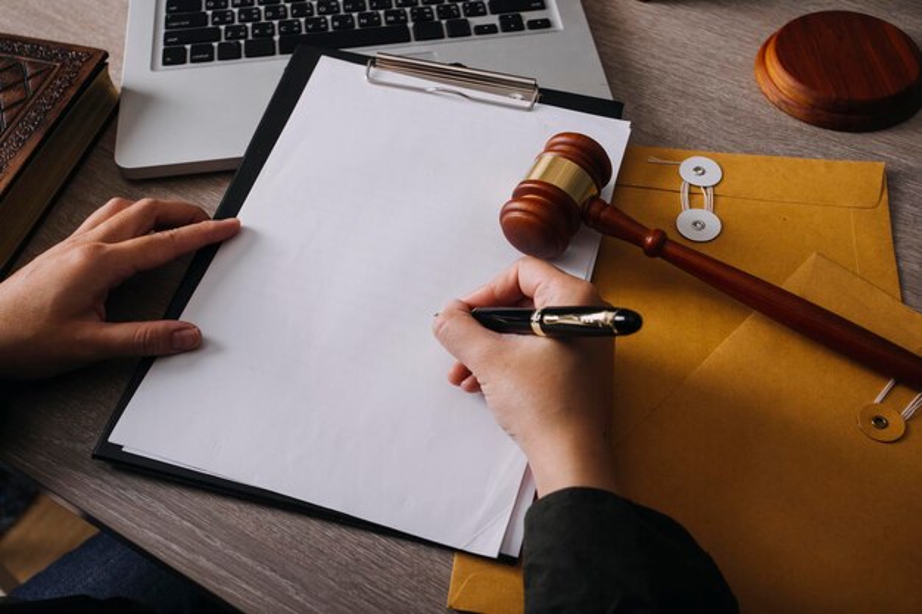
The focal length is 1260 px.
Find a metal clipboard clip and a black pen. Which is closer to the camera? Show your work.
Metal clipboard clip: pixel (458, 81), depth ≈ 83.4 cm
Black pen: pixel (561, 321), depth ≈ 67.2 cm
Comparison: 67.2 < 83.4
Answer: black pen
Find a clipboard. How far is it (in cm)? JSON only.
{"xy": [239, 198], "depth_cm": 79.6}
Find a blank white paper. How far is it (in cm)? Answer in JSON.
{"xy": [358, 314], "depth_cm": 74.7}
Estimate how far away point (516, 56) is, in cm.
87.1
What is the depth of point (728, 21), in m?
0.905
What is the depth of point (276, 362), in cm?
73.1
